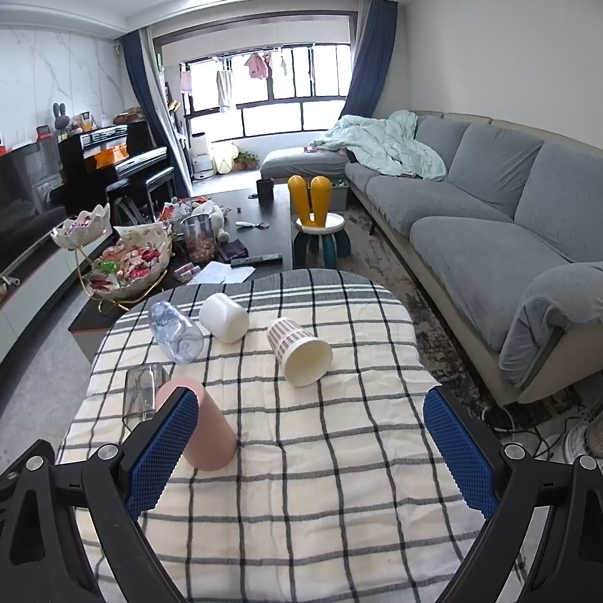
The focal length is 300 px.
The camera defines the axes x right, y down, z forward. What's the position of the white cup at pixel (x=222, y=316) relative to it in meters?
(-0.138, 0.014, 0.453)

